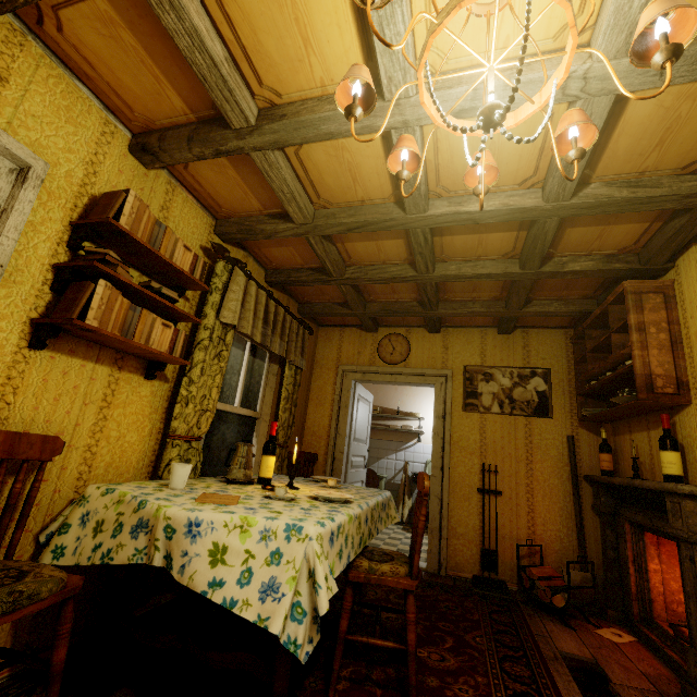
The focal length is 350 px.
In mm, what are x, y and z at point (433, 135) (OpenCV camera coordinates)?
(477, -1187, 1943)

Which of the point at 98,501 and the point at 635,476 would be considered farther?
the point at 635,476

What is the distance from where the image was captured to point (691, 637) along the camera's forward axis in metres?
2.25

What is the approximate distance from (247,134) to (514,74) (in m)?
1.34

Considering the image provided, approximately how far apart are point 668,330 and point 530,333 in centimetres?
177

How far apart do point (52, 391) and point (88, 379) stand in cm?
19

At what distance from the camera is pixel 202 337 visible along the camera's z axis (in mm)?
2588

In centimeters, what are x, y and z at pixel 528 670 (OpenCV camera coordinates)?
(113, 201, 218)

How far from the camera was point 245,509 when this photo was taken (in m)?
1.66

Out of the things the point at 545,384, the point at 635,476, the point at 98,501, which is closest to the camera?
the point at 98,501

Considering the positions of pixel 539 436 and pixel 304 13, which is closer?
pixel 304 13

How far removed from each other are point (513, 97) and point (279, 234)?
215cm

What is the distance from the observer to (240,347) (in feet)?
11.2

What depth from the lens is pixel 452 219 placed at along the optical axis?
241 centimetres

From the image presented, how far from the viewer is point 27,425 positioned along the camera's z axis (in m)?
1.68

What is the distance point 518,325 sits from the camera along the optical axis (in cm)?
436

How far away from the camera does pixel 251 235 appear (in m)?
2.89

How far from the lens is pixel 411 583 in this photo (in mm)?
1839

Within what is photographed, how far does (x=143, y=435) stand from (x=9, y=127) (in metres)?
1.74

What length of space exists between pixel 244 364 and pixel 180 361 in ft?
4.05

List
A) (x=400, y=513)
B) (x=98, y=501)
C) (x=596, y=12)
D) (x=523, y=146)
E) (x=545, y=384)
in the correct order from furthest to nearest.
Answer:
(x=400, y=513)
(x=545, y=384)
(x=523, y=146)
(x=98, y=501)
(x=596, y=12)

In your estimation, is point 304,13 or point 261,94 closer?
point 304,13

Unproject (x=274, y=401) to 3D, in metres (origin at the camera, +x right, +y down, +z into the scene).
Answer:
(-0.84, 0.60, 3.97)
